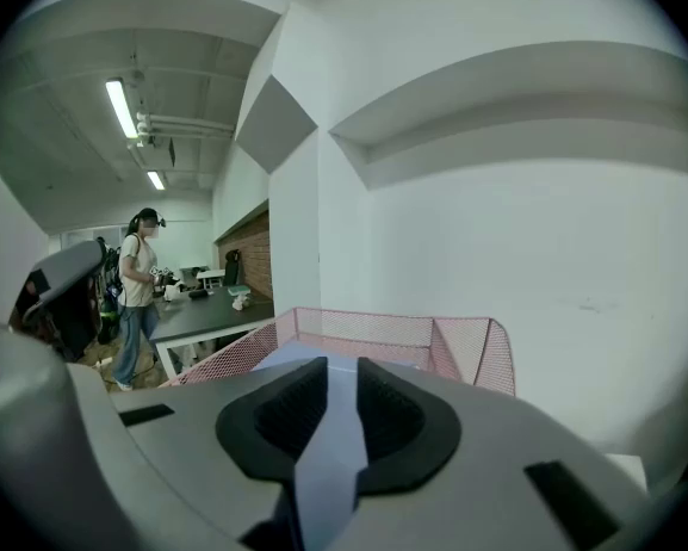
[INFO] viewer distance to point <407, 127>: 397 mm
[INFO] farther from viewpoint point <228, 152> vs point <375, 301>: Point <228, 152>
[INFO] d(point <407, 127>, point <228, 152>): 3031 mm
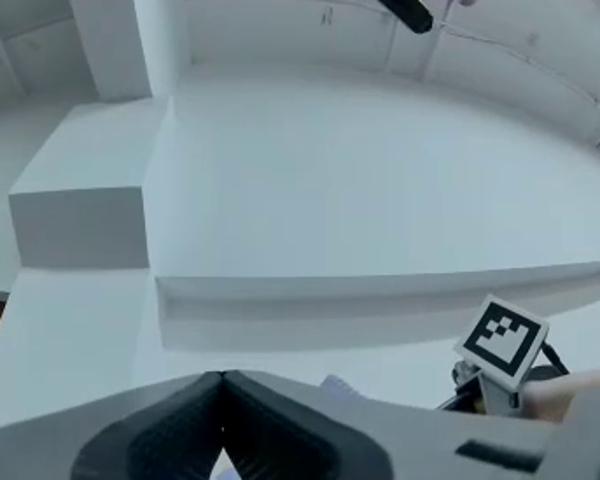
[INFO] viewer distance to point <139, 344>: 465 mm
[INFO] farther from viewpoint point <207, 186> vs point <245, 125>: Point <245, 125>
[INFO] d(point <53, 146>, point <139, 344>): 697 mm
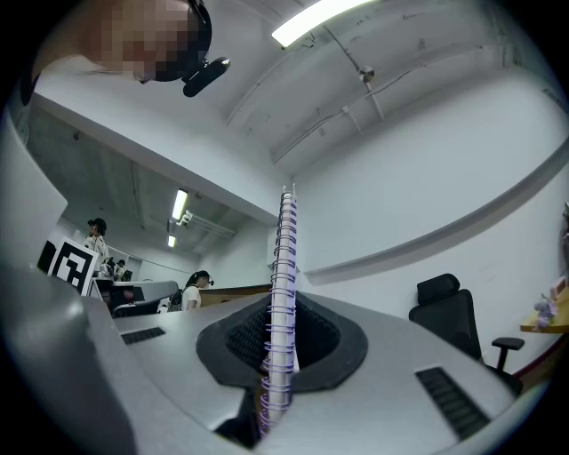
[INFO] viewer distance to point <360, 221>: 1193 mm
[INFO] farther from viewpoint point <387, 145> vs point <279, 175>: Point <279, 175>
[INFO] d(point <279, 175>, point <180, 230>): 3482 mm
